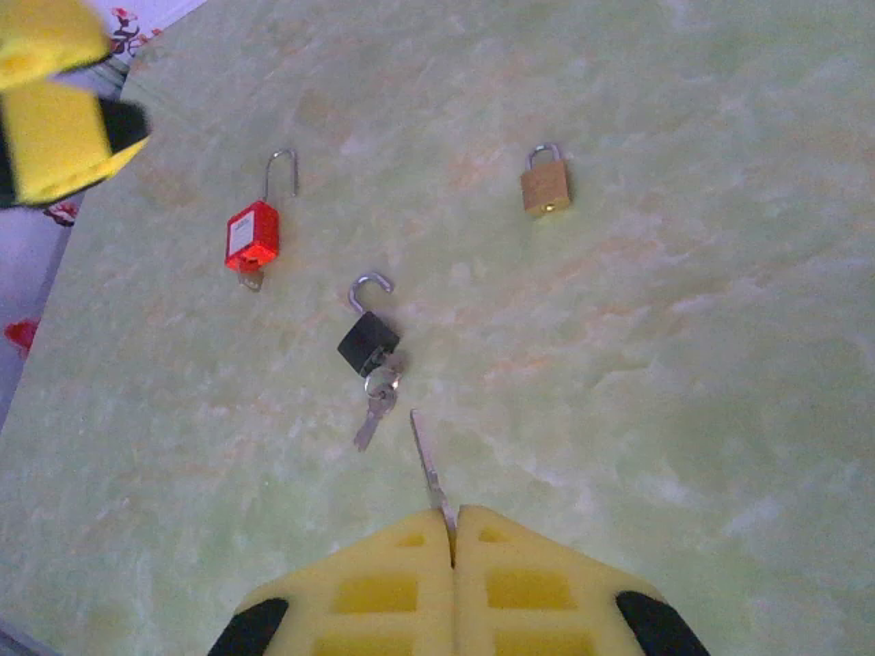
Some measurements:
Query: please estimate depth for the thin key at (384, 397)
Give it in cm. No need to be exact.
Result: Maybe 31 cm.
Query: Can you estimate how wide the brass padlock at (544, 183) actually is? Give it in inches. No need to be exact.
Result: 1 in
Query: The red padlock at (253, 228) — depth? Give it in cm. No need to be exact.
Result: Roughly 40 cm from the viewpoint.
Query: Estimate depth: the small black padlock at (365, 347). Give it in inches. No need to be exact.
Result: The depth is 12 in.
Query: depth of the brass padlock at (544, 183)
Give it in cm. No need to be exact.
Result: 28 cm or so.
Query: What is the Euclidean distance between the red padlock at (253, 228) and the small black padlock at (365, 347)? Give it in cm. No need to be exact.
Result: Straight line: 16 cm.
